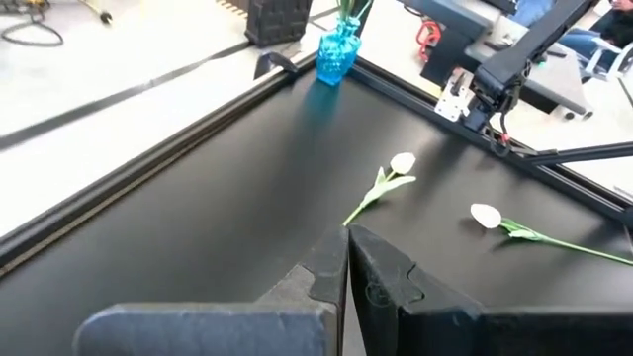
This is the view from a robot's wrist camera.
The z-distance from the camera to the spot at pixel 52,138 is 1.395 meters.
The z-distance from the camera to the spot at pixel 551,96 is 0.870 meters.
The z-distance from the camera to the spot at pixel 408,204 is 0.499 meters.
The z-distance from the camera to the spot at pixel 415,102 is 0.697 meters.
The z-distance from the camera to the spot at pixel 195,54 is 2.125 meters.
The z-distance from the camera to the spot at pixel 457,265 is 0.447 meters.
